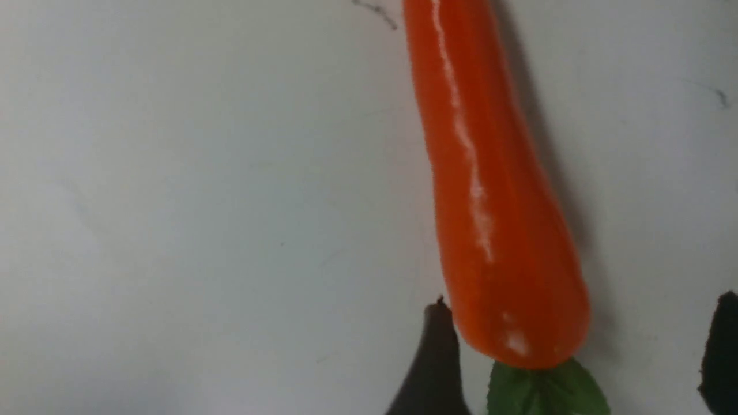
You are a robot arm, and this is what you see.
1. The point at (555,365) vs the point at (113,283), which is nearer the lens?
the point at (555,365)
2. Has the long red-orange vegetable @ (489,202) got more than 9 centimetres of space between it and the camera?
yep
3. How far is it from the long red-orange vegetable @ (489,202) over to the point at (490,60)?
~4.2 centimetres
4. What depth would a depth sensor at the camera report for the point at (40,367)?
~18.1 centimetres
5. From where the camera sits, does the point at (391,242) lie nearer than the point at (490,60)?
nope
